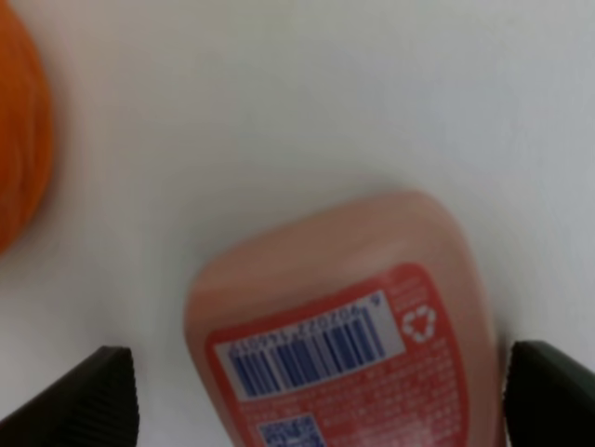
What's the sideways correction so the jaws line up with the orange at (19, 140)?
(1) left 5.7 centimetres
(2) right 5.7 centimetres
1
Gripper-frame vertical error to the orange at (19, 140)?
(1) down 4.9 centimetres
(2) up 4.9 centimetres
2
